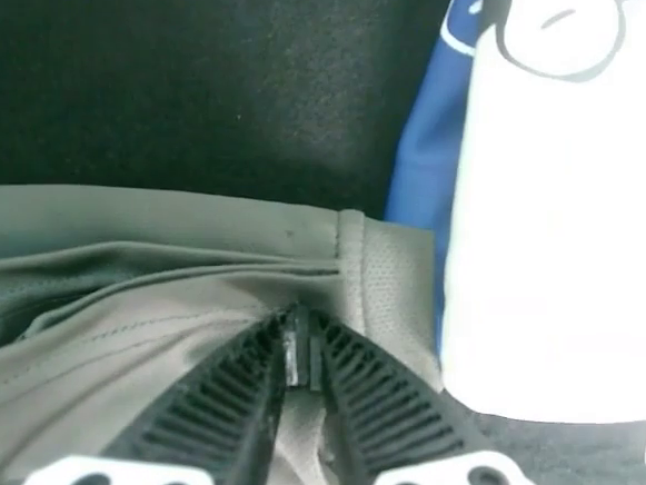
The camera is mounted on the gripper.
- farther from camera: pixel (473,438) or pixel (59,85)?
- pixel (59,85)
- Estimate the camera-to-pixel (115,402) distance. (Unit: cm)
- 14.0 centimetres
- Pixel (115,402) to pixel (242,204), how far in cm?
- 6.4 centimetres
